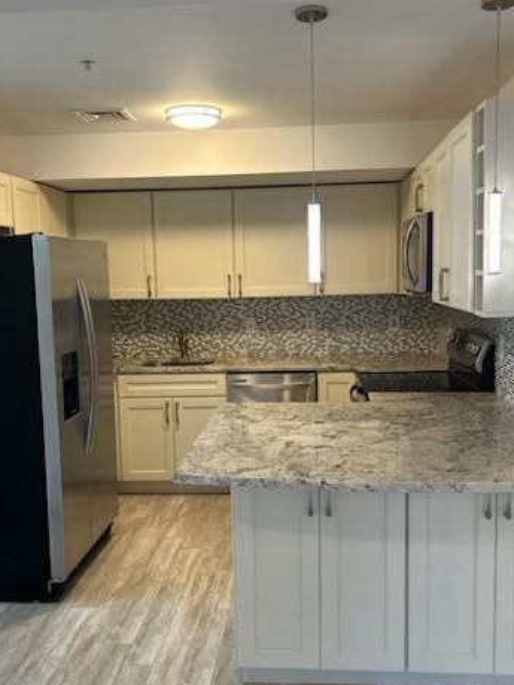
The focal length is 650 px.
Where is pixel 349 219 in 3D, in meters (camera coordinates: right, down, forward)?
(0.66, -0.87, 4.67)

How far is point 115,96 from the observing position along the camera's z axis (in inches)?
129

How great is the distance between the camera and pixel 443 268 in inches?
121

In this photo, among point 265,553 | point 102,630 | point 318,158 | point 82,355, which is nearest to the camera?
point 265,553

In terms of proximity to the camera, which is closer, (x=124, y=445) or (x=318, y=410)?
(x=318, y=410)

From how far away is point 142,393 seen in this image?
15.0 ft

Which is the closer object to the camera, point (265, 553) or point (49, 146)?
point (265, 553)

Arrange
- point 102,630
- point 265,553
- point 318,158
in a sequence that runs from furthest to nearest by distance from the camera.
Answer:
point 318,158, point 102,630, point 265,553

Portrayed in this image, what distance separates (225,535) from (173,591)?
2.43 ft

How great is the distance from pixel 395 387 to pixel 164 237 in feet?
6.49

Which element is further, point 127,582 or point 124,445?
point 124,445

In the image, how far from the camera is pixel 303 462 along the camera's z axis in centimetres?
221

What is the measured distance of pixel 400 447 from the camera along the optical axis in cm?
241

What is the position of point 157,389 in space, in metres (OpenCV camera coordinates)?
(-0.70, 0.33, 4.56)

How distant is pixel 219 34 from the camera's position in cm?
249

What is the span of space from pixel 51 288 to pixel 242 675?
6.14ft

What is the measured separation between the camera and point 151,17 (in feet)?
7.59

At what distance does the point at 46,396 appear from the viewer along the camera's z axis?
3074 mm

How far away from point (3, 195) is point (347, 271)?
2328mm

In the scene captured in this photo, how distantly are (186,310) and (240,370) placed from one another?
843 millimetres

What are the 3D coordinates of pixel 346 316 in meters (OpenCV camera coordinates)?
(0.69, -0.20, 5.06)

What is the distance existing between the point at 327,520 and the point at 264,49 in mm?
1865

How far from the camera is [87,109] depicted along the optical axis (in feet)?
11.6
